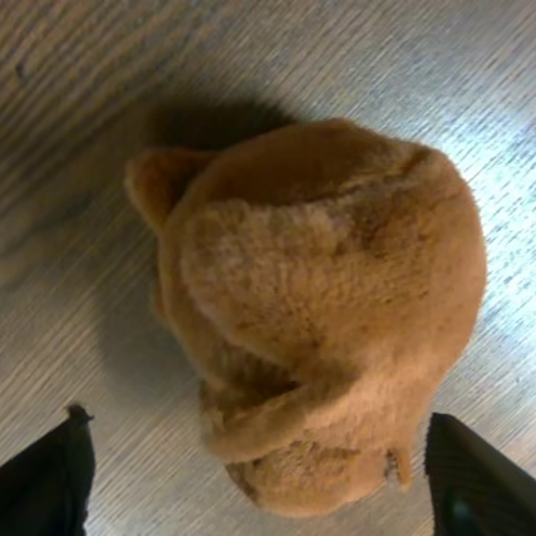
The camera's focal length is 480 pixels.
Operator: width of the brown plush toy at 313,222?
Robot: The brown plush toy at 313,222: about 7.2 centimetres.
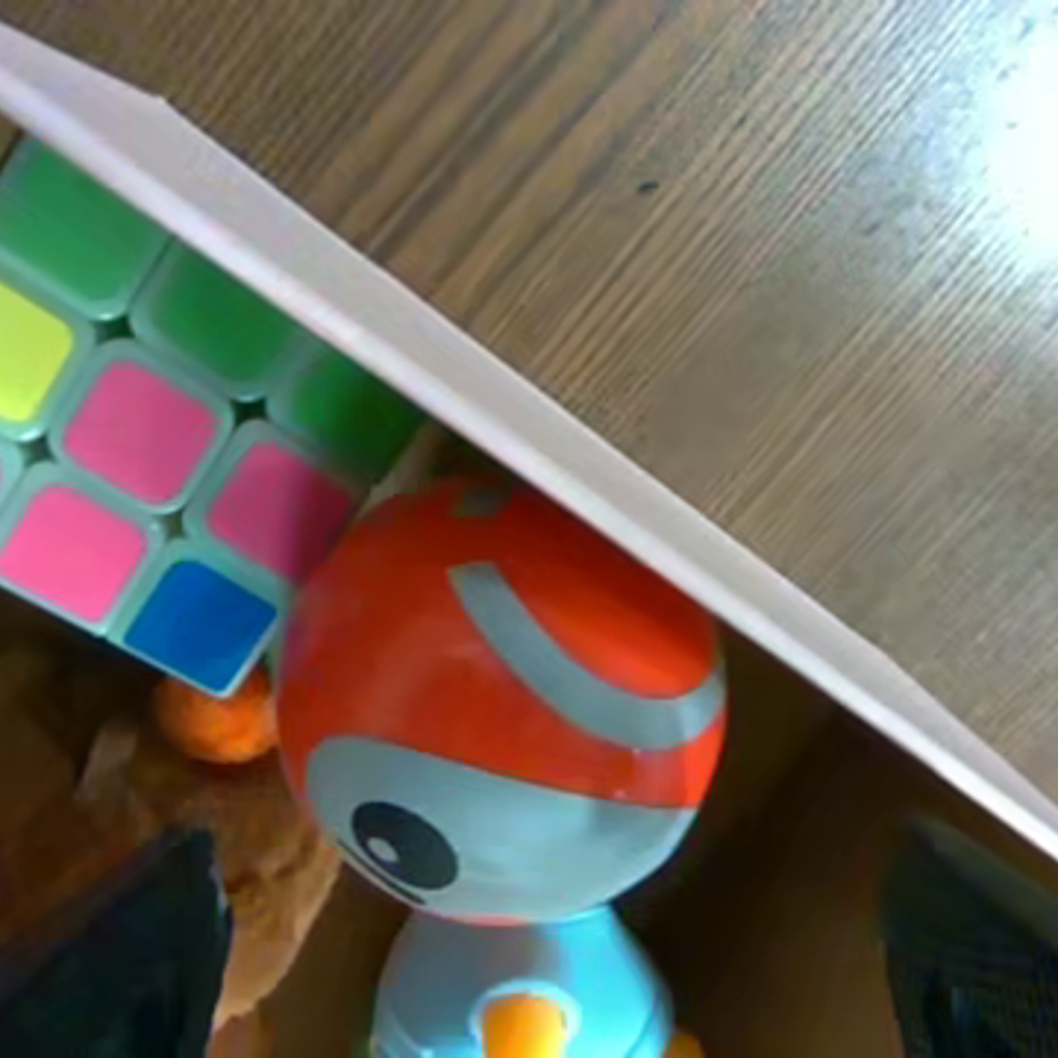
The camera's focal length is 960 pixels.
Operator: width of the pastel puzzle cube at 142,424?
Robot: The pastel puzzle cube at 142,424: about 1.9 centimetres.
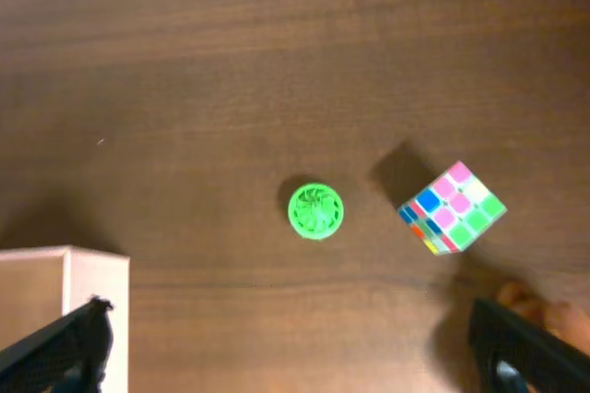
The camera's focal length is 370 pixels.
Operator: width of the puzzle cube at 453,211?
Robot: The puzzle cube at 453,211: about 7.3 centimetres.
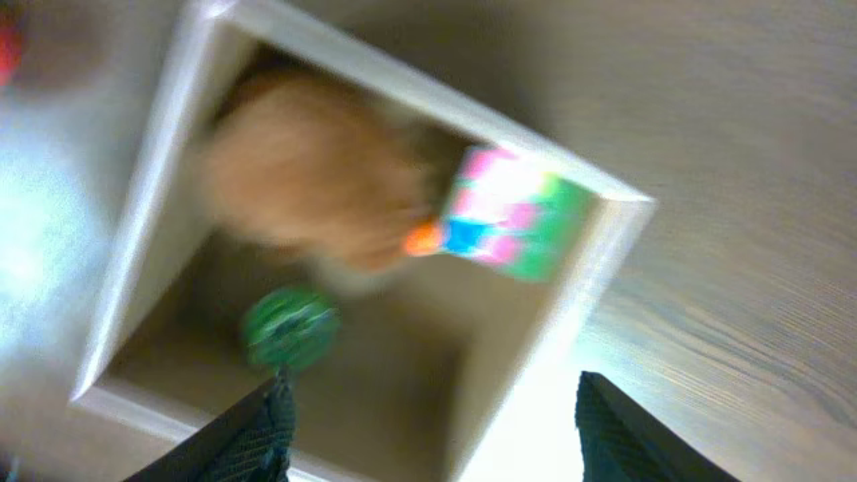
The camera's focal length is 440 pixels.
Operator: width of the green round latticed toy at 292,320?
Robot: The green round latticed toy at 292,320: about 5.8 centimetres.
